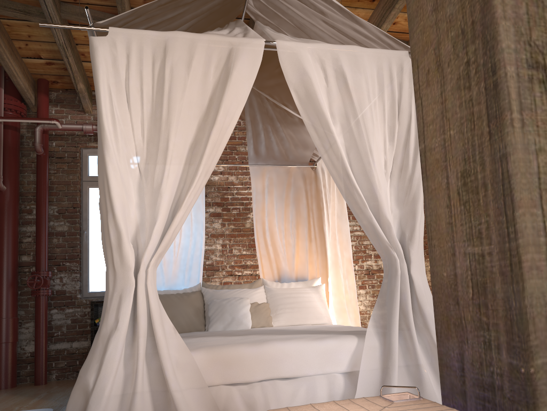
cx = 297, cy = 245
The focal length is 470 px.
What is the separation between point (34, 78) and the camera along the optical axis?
5.34m

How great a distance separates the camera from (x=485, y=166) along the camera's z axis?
2.68ft

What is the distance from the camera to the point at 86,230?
5.53 metres

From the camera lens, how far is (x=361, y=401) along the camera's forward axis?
3.09ft

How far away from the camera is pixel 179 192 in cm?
239

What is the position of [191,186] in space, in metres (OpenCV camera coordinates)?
(-0.52, -0.29, 2.30)

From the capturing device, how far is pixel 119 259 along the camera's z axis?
7.18 feet

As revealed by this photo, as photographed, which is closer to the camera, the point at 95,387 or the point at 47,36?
the point at 95,387

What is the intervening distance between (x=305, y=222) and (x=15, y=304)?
319 centimetres

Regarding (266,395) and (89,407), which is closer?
(89,407)

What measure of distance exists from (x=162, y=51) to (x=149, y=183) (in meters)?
0.67

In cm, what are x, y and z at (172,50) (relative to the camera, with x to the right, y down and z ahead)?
(-63, -98, 236)

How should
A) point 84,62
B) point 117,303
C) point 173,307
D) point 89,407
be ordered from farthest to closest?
point 84,62 > point 173,307 > point 117,303 > point 89,407

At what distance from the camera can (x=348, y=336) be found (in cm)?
262

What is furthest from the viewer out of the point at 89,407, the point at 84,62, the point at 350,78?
the point at 84,62

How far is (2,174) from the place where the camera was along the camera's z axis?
5.05m

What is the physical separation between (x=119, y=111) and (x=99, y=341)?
109 cm

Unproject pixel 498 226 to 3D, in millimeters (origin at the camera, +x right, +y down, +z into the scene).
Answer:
(337, -33, 787)

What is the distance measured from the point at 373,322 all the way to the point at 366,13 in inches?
133

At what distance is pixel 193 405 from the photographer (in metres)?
2.17

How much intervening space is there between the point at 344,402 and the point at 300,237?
12.6ft

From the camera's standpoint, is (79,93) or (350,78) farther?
(79,93)

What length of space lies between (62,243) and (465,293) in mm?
5425
